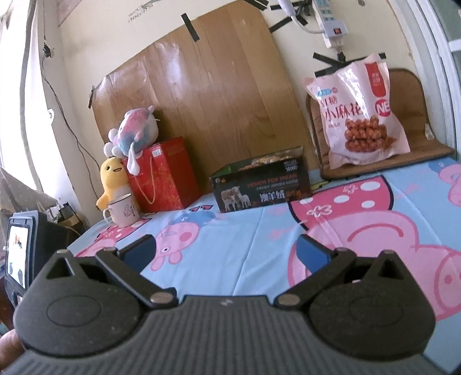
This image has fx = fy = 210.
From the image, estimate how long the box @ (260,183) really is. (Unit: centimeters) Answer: approximately 19.9 centimeters
